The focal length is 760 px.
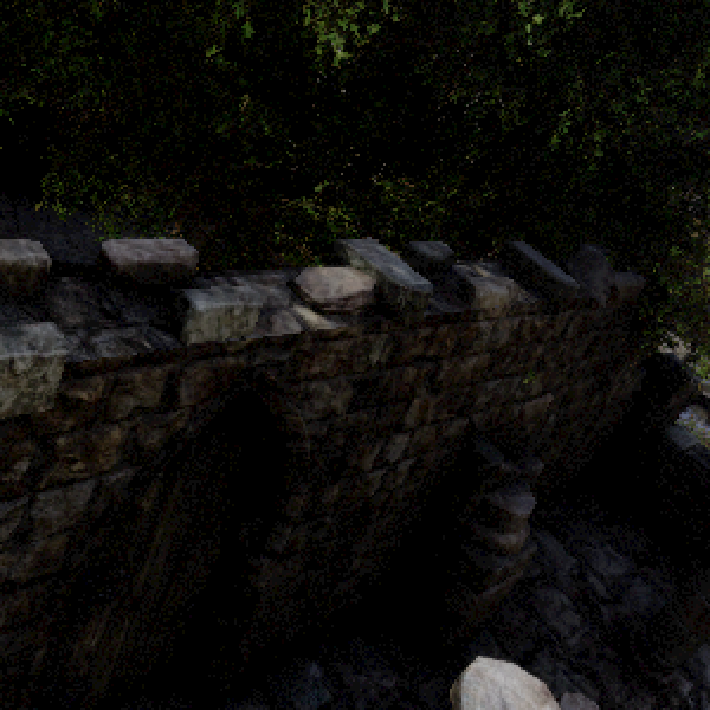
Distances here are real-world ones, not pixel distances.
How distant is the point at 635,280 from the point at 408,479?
3.45 m

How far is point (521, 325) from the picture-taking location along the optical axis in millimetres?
7569

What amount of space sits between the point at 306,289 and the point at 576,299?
3.71m

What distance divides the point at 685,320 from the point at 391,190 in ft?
12.8

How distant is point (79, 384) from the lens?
13.4 ft

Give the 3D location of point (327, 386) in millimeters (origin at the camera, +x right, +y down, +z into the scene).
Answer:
(-209, 191, 5838)

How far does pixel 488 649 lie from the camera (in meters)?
10.2

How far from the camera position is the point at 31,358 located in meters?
3.69

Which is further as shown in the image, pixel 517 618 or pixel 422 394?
pixel 517 618

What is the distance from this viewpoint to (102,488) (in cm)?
479

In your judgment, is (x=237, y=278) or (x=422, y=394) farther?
(x=422, y=394)

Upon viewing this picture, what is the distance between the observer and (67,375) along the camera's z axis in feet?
13.0

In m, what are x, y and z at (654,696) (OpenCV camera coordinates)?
(3.85, 4.26, 10.82)

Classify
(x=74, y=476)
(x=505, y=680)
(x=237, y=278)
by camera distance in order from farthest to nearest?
(x=237, y=278)
(x=74, y=476)
(x=505, y=680)

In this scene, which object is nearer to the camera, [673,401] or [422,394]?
[422,394]

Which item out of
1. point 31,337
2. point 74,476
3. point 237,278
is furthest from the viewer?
point 237,278

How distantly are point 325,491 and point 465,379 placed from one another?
5.60ft

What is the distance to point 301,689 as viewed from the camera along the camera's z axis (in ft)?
28.3

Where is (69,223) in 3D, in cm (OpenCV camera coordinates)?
(-634, -299, 1644)

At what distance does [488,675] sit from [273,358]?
2.20 metres

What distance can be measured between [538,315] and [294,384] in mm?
3215

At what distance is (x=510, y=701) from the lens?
418 centimetres

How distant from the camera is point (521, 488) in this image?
922 cm
